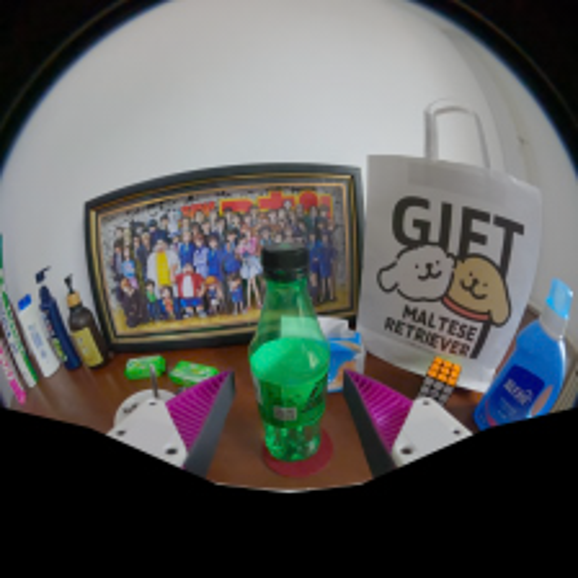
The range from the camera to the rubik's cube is 253 millimeters.
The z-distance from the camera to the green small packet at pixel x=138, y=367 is 337 millimeters.
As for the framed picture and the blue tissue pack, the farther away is the framed picture.
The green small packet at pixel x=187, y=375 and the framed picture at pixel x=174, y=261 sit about 216 millimeters from each other.
